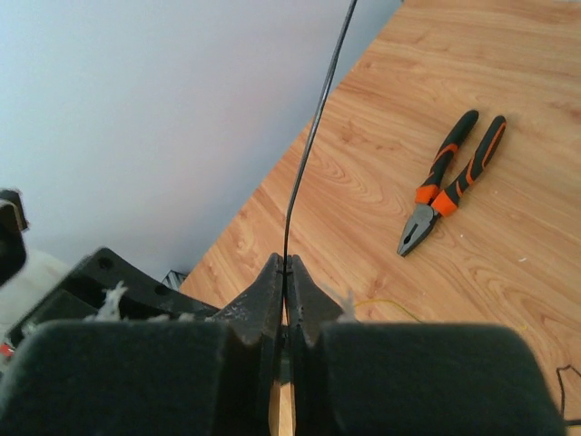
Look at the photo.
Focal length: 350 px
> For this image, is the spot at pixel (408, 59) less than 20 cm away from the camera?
No.
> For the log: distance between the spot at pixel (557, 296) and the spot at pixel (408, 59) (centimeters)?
40.5
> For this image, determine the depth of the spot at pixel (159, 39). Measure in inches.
20.3
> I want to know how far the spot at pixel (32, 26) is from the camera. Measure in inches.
17.5
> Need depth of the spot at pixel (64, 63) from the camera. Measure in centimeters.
47.8
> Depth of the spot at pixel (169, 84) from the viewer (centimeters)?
55.1
